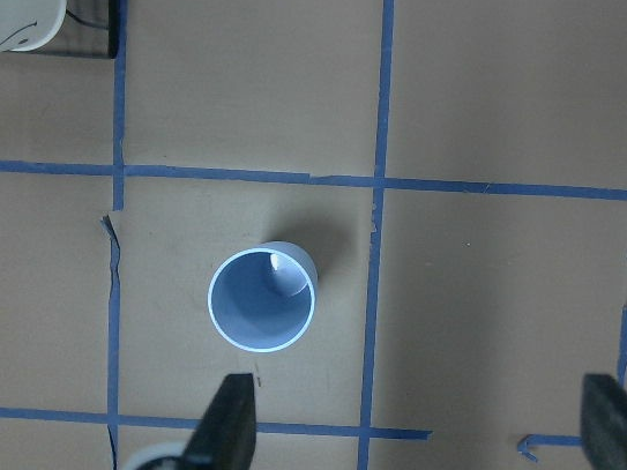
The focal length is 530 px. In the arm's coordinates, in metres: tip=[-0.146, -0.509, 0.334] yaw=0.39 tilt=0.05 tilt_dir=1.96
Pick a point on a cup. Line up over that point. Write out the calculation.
Cup: at (262, 288)
Spot straight below the gripper: (386, 233)
Error right in the image ≈ -0.116 m
Error up in the image ≈ -0.050 m
Image right, in the arm's axes = (cos(yaw), sin(yaw)) = (cos(0.39), sin(0.39)) = (0.925, 0.380)
Image up, in the arm's axes = (-sin(yaw), cos(yaw)) = (-0.380, 0.925)
Move = error right × image right + error up × image up = -0.116 × (0.925, 0.380) + (-0.050) × (-0.380, 0.925) = (-0.088, -0.090) m
Target = tip + move = (-0.146, -0.509) + (-0.088, -0.090) = (-0.234, -0.599) m
Distance to move = √((-0.088)² + (-0.090)²) = 0.126 m
Lined up before the move (within 0.02 m)? 0.126 ≥ 0.02, so no
